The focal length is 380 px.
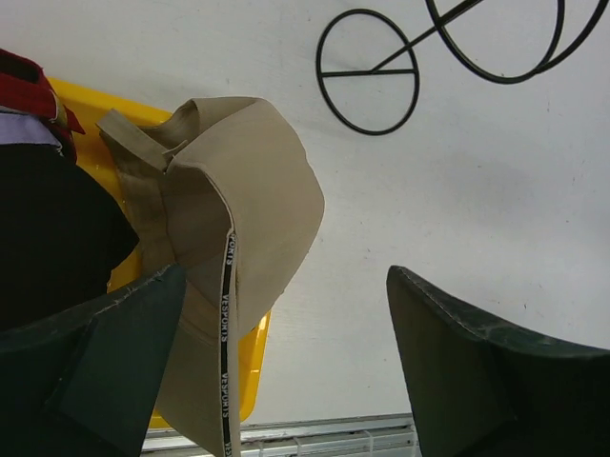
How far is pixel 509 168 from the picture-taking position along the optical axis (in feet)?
1.80

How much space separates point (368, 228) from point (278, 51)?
219 mm

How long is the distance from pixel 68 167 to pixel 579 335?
0.79 meters

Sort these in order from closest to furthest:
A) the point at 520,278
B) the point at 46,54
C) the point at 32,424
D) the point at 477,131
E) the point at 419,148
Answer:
the point at 32,424 → the point at 46,54 → the point at 419,148 → the point at 477,131 → the point at 520,278

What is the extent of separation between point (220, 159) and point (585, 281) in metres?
0.71

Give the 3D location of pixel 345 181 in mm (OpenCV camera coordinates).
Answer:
(55, -59, 432)

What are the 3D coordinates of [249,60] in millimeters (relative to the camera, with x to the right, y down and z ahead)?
(-49, -175, 379)

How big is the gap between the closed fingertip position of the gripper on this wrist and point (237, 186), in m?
0.06

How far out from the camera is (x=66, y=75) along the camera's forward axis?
1.026 ft

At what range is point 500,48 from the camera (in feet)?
1.75

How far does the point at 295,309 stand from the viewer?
0.41 meters

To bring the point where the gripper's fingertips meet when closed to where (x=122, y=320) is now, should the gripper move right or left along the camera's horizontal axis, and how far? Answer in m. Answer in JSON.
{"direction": "left", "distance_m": 0.042}

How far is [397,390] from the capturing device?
0.47 meters

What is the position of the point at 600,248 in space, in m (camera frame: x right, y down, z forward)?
(0.540, 0.028, 0.659)

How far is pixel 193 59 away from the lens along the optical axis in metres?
0.36

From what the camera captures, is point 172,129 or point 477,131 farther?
point 477,131

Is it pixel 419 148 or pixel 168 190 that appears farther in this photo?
pixel 419 148

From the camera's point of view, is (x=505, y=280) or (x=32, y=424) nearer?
(x=32, y=424)

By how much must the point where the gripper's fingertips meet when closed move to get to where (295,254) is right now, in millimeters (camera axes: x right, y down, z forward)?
(4, -3, 85)

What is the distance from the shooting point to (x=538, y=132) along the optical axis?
576 mm

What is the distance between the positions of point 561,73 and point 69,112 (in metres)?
0.70

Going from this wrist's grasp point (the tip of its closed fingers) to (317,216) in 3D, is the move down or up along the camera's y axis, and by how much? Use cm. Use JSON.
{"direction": "up", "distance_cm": 2.7}

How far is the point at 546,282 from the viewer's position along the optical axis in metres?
0.60

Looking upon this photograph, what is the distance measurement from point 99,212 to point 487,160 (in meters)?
0.50

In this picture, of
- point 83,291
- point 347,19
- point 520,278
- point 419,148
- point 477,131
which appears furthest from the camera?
point 520,278

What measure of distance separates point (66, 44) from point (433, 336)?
365 millimetres

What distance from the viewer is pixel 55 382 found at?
73mm
